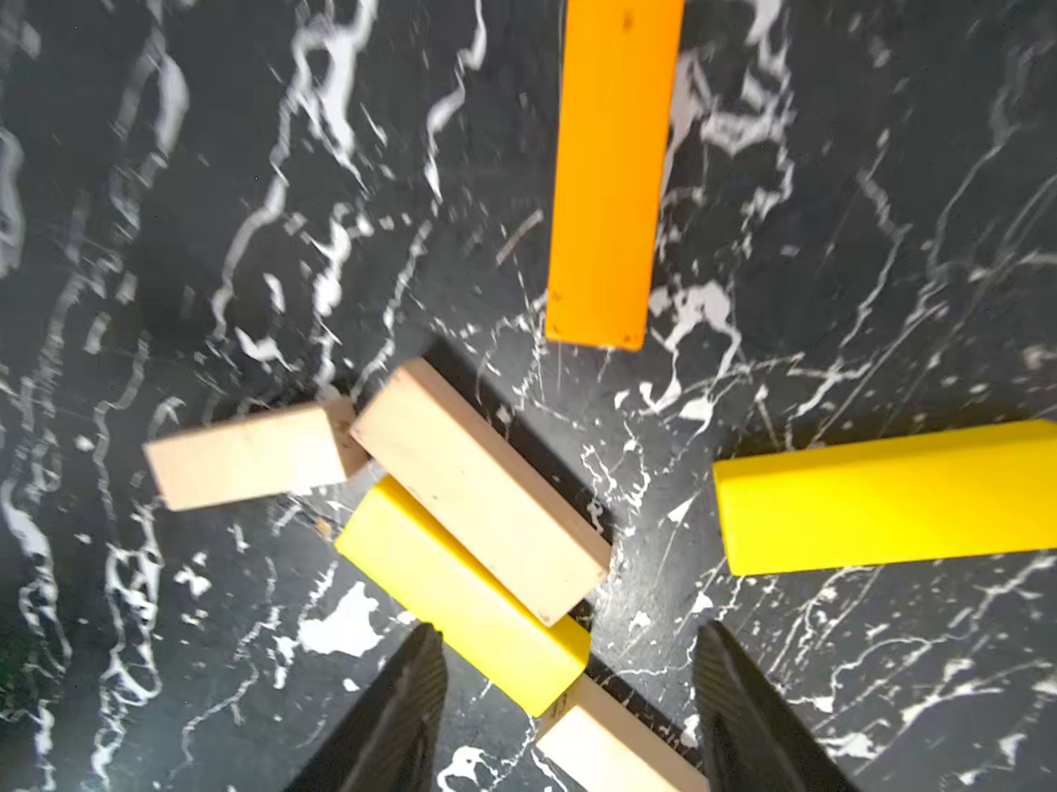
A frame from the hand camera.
Judging by the image, how wide do you think the tan block at column 419, row 428 is in mm? A rough figure will do.
approx. 32 mm
Compare the orange block at column 625, row 1 with the tan block at column 419, row 428: which one is closer to the camera?
the orange block
What's the real length of the tan block at column 419, row 428, longest dimension in mm? A rough figure will do.
approx. 88 mm
Guess how far the yellow block at column 962, row 492 is from the lens. [mm] A rough figure will do.
approx. 127 mm
